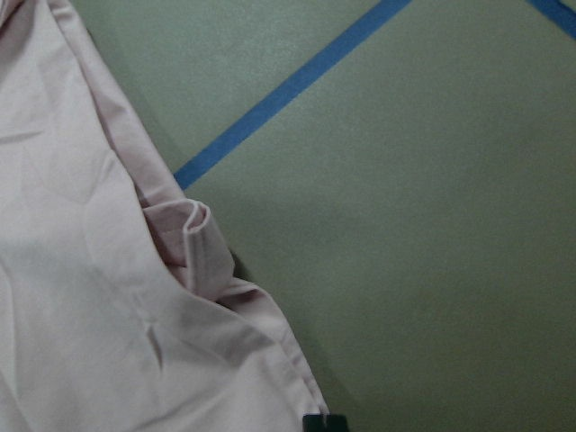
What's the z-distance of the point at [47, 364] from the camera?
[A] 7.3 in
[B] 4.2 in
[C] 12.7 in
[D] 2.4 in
A
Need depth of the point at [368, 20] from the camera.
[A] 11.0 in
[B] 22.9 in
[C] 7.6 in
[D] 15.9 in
C
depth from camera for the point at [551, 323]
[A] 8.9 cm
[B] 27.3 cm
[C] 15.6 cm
C
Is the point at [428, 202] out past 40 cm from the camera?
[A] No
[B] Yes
A
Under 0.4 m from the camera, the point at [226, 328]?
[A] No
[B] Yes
B
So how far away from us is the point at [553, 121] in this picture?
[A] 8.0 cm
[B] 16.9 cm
B
